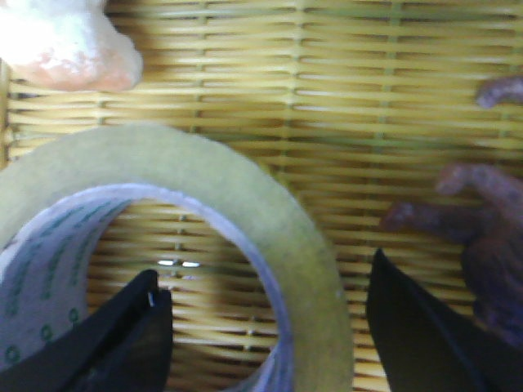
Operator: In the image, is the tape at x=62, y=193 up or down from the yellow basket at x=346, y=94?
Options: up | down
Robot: down
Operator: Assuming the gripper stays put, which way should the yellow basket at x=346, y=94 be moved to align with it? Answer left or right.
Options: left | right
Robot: left
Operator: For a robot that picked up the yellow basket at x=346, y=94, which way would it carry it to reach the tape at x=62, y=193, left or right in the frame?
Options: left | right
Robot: left
